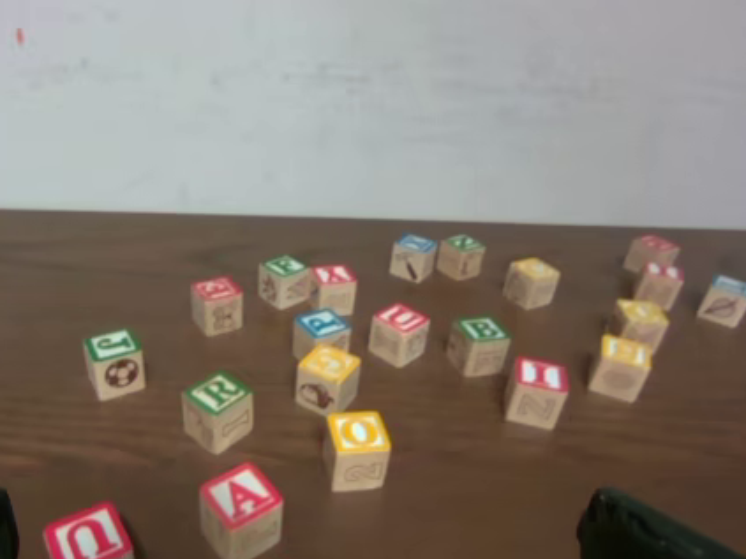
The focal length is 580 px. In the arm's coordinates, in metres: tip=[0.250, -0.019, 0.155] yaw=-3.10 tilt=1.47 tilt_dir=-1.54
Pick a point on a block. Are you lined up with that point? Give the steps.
Block: at (87, 540)
Going straight down, the gripper lands: below the picture
Error right in the picture ≈ -0.077 m
Error up in the picture ≈ 0.093 m
Picture right, in the arm's axes = (cos(yaw), sin(yaw)) = (cos(-3.10), sin(-3.10)) = (-0.999, -0.042)
Picture up, in the arm's axes = (-sin(yaw), cos(yaw)) = (0.042, -0.999)
Move = error right · picture right + error up · picture up = -0.077 · (-0.999, -0.042) + 0.093 · (0.042, -0.999) = (0.081, -0.090) m
Goal = tip + move = (0.250, -0.019) + (0.081, -0.090) = (0.331, -0.109) m
Length of the move = √(0.081² + (-0.090)²) = 0.121 m
Lined up (within 0.02 m)? 0.121 ≥ 0.02, so no
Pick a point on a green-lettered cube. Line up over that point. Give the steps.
Green-lettered cube: at (115, 355)
Going straight down, the gripper lands: below the picture
Error right in the picture ≈ -0.099 m
Error up in the picture ≈ 0.221 m
Picture right, in the arm's axes = (cos(yaw), sin(yaw)) = (cos(-3.10), sin(-3.10)) = (-0.999, -0.042)
Picture up, in the arm's axes = (-sin(yaw), cos(yaw)) = (0.042, -0.999)
Move = error right · picture right + error up · picture up = -0.099 · (-0.999, -0.042) + 0.221 · (0.042, -0.999) = (0.108, -0.217) m
Goal = tip + move = (0.250, -0.019) + (0.108, -0.217) = (0.358, -0.236) m
Length of the move = √(0.108² + (-0.217)²) = 0.242 m
Lined up before the move (within 0.02 m)? 0.242 ≥ 0.02, so no
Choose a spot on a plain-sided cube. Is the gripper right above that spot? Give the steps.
Plain-sided cube: at (216, 399)
Going straight down, the gripper lands: below the picture
Error right in the picture ≈ -0.033 m
Error up in the picture ≈ 0.188 m
Picture right, in the arm's axes = (cos(yaw), sin(yaw)) = (cos(-3.10), sin(-3.10)) = (-0.999, -0.042)
Picture up, in the arm's axes = (-sin(yaw), cos(yaw)) = (0.042, -0.999)
Move = error right · picture right + error up · picture up = -0.033 · (-0.999, -0.042) + 0.188 · (0.042, -0.999) = (0.041, -0.186) m
Goal = tip + move = (0.250, -0.019) + (0.041, -0.186) = (0.291, -0.205) m
Length of the move = √(0.041² + (-0.186)²) = 0.190 m
Lined up (within 0.02 m)? 0.190 ≥ 0.02, so no
